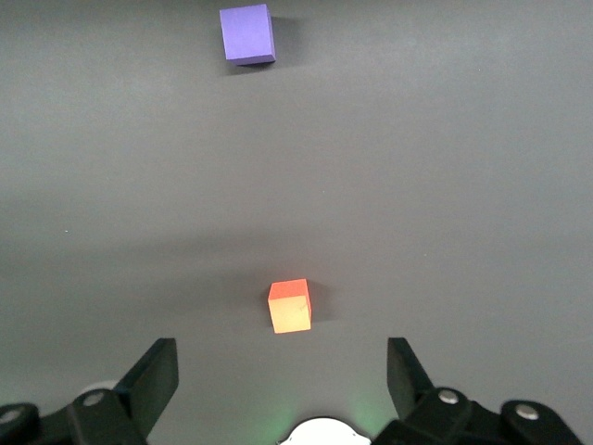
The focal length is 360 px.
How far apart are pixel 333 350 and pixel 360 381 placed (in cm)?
8.6

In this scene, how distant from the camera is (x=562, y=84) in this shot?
0.515 meters

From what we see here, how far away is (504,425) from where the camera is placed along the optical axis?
0.097 metres

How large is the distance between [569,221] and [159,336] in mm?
730

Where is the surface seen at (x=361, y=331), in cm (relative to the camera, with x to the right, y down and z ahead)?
(11.3, 19.3, 64.2)

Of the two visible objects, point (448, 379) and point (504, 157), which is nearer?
point (504, 157)

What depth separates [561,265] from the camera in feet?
1.950

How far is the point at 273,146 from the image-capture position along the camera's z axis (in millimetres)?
554

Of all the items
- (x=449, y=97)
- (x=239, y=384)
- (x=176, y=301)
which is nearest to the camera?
(x=449, y=97)

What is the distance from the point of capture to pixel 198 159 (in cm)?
56.4

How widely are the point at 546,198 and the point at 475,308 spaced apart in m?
0.213

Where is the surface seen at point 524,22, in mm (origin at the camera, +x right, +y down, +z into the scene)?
(315, -280, 495)

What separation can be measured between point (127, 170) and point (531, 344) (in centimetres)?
75.9

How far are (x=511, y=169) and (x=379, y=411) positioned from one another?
0.501m

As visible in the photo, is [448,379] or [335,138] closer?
[335,138]

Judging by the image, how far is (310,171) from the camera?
563mm

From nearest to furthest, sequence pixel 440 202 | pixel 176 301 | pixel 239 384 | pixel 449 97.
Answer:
pixel 449 97 < pixel 440 202 < pixel 176 301 < pixel 239 384

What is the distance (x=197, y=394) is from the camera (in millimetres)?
694

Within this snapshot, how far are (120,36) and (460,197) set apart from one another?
56.5cm

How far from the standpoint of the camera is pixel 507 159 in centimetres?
54.8

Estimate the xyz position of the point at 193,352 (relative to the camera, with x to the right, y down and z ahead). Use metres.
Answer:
(-0.197, 0.241, 0.667)

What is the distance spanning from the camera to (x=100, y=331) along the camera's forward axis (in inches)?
25.98

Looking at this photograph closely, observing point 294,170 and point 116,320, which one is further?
point 116,320
